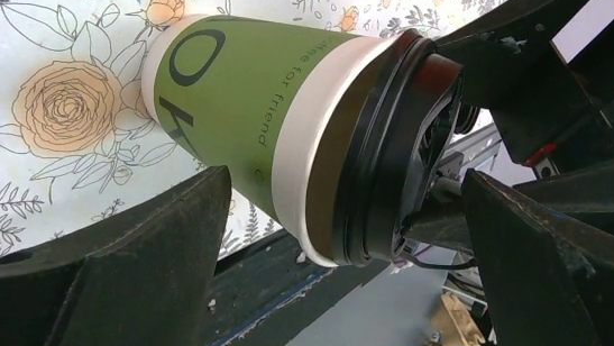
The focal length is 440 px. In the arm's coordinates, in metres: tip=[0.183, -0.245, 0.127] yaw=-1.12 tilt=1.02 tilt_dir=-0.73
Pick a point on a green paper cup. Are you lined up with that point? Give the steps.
Green paper cup: pixel (241, 116)
Spot straight below the gripper: (150, 96)
Error right in the image: about -0.012 m, after correcting for the viewing angle (in raw pixels, the point is right of the landing spot)
Error up in the image: about 0.019 m, after correcting for the viewing angle (in raw pixels, the point is below the landing spot)
Image right, in the arm's axes = (cos(yaw), sin(yaw)) = (cos(-1.12), sin(-1.12)) = (0.436, -0.900)
Image up, in the arm's axes = (-sin(yaw), cos(yaw)) = (0.900, 0.436)
Move = error right * image right + error up * image up = -0.012 * (0.436, -0.900) + 0.019 * (0.900, 0.436) = (0.012, 0.019) m
New position = tip + move = (0.183, -0.245) + (0.012, 0.019) = (0.195, -0.226) m
Length of the move = sqrt(0.012^2 + 0.019^2) = 0.022 m
Lined up (within 0.02 m)? 0.022 >= 0.02, so no
